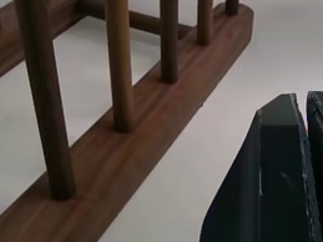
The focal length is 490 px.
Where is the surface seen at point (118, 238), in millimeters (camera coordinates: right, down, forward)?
(-14, 41, 186)

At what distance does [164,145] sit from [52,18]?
11.5 cm

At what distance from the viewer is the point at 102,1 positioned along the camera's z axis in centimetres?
30.0

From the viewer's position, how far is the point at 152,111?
0.21 metres

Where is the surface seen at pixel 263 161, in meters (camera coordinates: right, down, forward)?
(0.015, 0.006, 0.073)

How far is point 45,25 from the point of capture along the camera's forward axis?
0.14 metres

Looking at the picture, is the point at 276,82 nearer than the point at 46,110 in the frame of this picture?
No

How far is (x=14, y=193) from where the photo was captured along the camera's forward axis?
0.20 metres

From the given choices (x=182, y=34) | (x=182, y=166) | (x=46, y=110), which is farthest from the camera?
(x=182, y=34)

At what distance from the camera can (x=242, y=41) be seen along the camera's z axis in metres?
0.28

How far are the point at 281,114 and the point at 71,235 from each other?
0.10 metres

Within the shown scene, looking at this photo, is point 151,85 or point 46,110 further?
point 151,85

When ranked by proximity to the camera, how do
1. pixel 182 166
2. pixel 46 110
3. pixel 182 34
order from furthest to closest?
pixel 182 34
pixel 182 166
pixel 46 110

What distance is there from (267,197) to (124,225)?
129 millimetres

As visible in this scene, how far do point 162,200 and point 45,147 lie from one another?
2.19 inches

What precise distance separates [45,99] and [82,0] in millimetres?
163

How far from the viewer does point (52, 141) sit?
16.1cm

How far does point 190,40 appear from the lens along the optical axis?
25.5cm

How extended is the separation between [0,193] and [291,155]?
6.10 inches

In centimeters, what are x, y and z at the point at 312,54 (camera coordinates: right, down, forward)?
(8.8, -3.9, 27.8)

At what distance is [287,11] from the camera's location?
317 mm

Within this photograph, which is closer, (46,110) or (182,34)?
(46,110)

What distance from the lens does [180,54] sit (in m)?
0.24
